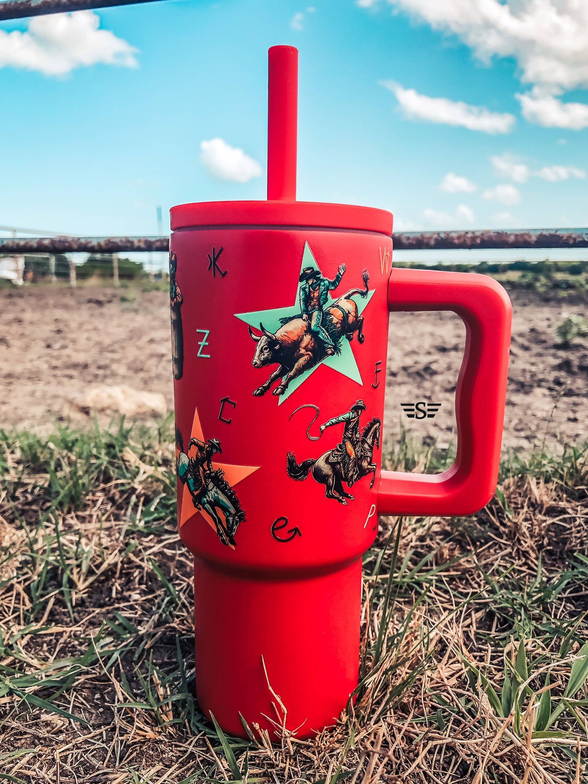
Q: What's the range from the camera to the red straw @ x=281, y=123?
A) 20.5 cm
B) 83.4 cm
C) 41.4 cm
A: C
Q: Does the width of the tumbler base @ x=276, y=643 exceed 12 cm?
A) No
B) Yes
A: A
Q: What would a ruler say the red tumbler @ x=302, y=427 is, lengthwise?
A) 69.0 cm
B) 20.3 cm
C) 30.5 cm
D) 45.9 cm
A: C
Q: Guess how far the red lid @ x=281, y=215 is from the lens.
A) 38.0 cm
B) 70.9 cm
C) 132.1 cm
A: A
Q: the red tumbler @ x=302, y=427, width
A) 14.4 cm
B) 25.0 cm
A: A
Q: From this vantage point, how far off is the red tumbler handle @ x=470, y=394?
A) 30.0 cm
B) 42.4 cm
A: B
